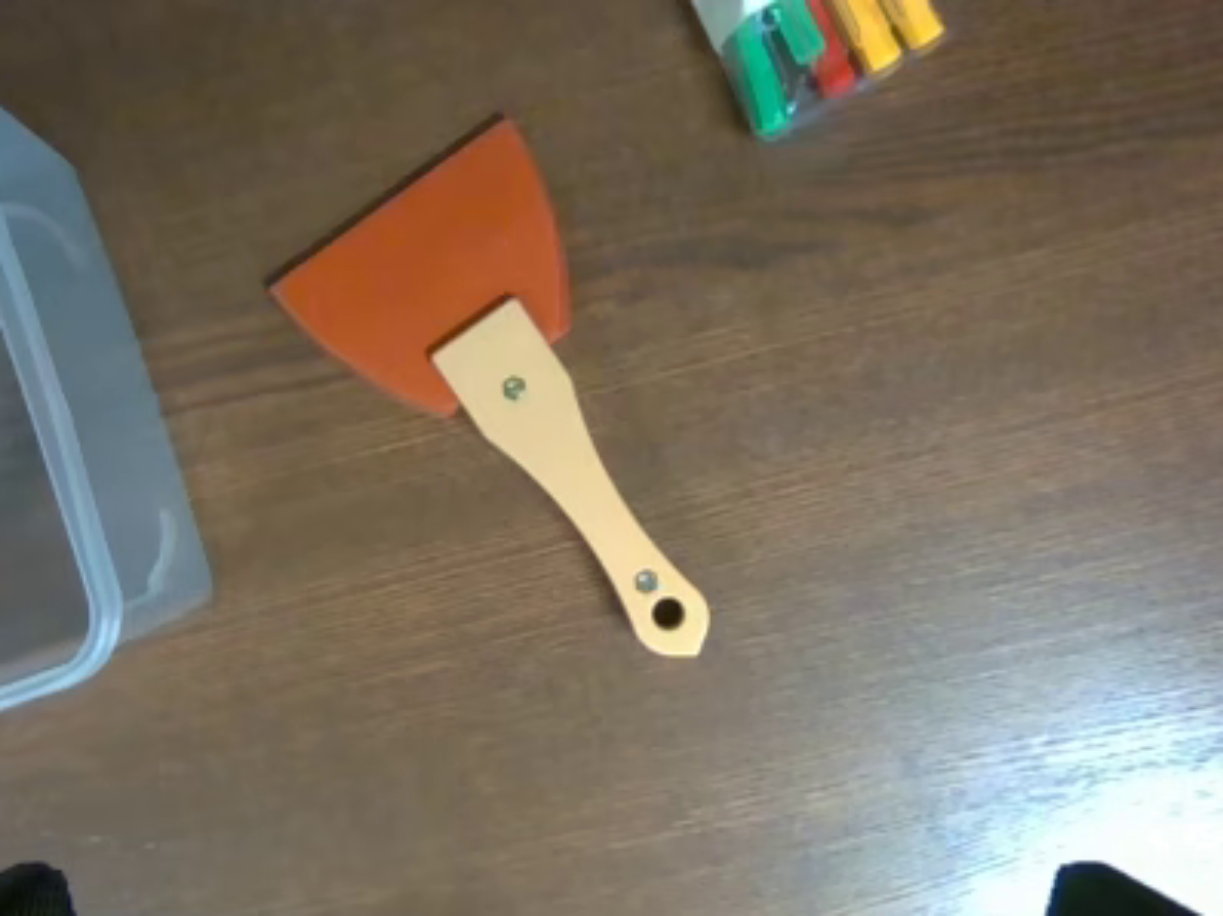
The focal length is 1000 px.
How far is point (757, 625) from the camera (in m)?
0.342
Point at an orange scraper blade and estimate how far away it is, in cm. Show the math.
Location: (453, 250)
Endpoints: (345, 360), (551, 211)
Size in pixels = sqrt((551 - 345)^2 + (360 - 211)^2) = 254 px
Physical size ≈ 8.5 cm
Depth = focal length * physical size / size in pixels = 1000 * 8.5 / 254 = 33.5 cm
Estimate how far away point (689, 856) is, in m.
0.347
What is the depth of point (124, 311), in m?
0.338
